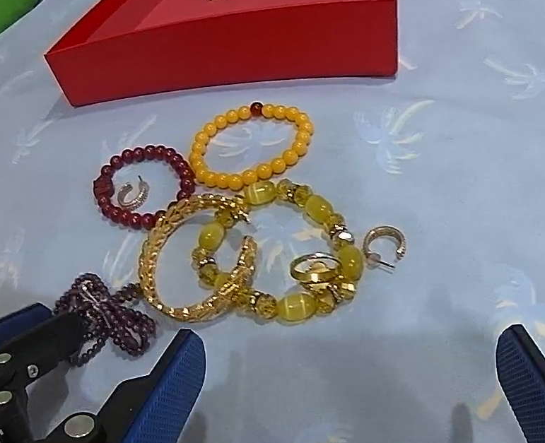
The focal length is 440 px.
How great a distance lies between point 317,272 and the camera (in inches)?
6.75

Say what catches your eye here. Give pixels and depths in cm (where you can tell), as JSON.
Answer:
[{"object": "dark purple bead strand", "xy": [114, 319]}, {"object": "red tray", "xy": [235, 64], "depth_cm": 25.3}]

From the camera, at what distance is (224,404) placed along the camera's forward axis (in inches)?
5.88

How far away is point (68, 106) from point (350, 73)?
0.713 ft

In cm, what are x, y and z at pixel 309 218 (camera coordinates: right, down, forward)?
(1.6, -0.1, 19.3)

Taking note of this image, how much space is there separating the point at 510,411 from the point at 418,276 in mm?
63

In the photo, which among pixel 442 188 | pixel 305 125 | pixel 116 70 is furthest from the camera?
pixel 116 70

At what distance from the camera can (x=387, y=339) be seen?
15.0cm

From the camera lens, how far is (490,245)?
0.527 feet

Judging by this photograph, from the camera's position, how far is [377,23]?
0.214 metres

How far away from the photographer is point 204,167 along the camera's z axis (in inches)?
8.79

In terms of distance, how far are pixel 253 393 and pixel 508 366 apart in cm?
8.9

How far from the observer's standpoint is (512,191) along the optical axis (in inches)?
6.84

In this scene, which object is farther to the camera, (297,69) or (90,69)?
(90,69)

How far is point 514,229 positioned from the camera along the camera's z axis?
16.2cm

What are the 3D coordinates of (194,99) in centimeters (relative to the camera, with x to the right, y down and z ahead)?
(-5.1, -7.6, 26.7)

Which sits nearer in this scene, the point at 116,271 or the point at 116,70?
the point at 116,271

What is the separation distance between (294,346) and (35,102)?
31.5 centimetres
